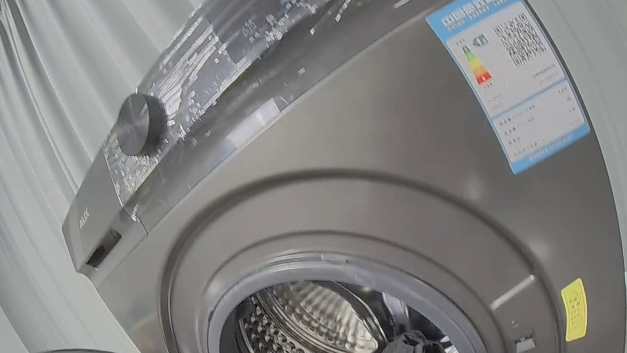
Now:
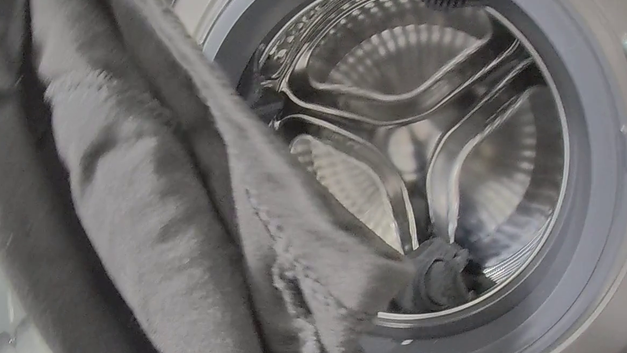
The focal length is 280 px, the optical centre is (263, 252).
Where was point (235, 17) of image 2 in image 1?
[237, 299]
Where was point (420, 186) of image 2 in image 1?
[377, 298]
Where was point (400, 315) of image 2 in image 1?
out of view
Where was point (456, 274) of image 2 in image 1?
out of view
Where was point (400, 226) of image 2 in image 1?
[370, 327]
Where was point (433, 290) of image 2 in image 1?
out of view
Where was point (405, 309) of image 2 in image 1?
out of view
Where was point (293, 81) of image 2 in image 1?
hidden
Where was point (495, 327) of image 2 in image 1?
out of view
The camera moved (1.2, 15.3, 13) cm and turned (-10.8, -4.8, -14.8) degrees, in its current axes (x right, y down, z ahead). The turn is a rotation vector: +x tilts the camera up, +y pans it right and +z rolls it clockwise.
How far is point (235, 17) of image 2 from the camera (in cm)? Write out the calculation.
Same point in image 1: (237, 299)
Lens distortion: too large to triangulate
Depth ≈ 15.8 cm
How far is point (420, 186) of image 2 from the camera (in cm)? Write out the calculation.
Same point in image 1: (377, 298)
Lens distortion: too large to triangulate
Depth ≈ 38.0 cm
